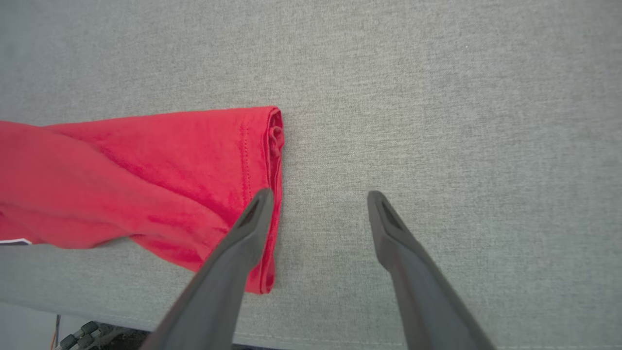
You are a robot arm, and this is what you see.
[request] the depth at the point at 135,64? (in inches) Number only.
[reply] 7.6
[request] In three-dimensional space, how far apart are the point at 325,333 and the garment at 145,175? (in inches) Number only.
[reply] 6.1
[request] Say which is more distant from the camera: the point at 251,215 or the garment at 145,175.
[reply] garment at 145,175
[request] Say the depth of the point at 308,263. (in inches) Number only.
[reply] 5.8
